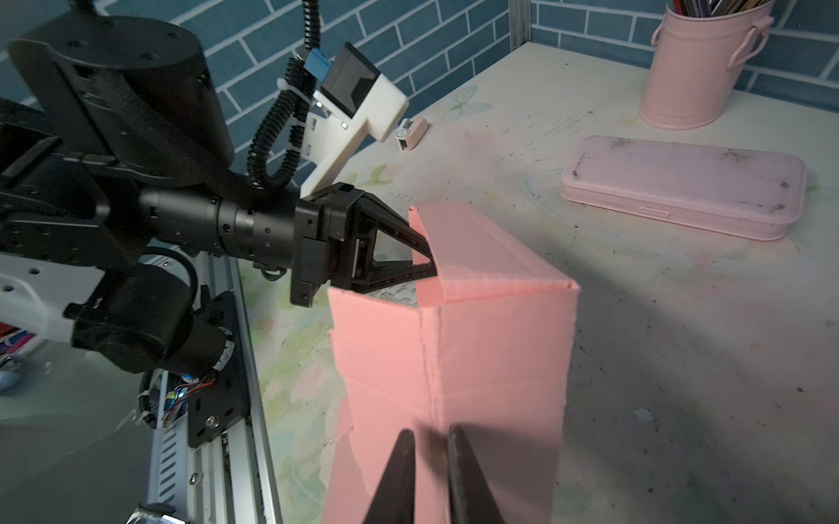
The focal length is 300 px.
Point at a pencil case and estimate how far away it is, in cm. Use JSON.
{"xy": [735, 191], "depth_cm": 28.4}
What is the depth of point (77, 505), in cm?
33.4
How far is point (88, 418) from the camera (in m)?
0.399
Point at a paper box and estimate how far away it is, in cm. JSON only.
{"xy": [464, 359], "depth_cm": 8.6}
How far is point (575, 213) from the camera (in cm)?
36.0
